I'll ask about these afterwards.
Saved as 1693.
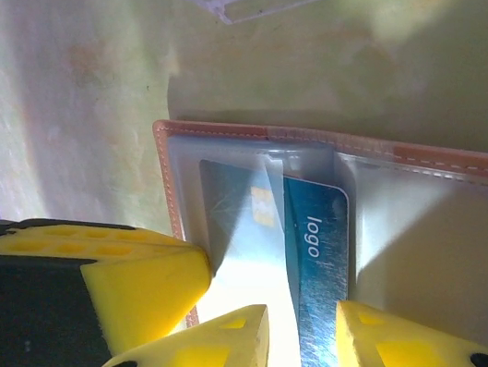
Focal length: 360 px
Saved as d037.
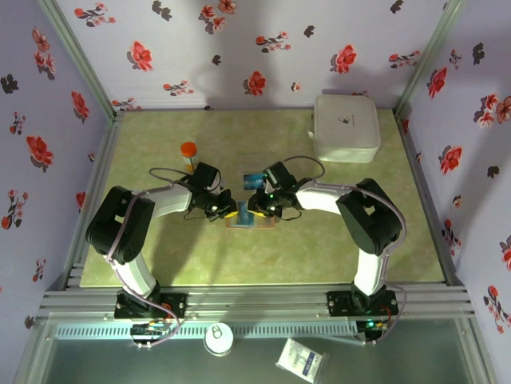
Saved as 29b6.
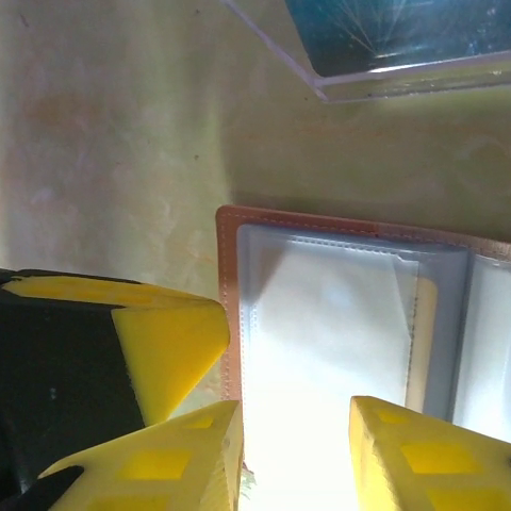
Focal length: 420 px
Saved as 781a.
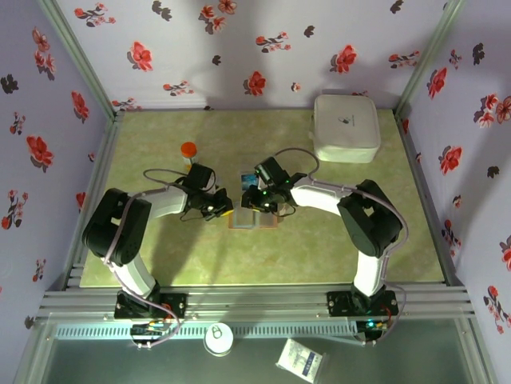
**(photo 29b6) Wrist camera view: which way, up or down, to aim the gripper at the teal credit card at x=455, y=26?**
up

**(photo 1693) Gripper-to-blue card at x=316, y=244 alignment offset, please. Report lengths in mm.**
right by 4 millimeters / up by 13 millimeters

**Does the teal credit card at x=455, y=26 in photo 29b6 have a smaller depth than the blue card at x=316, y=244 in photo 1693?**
yes

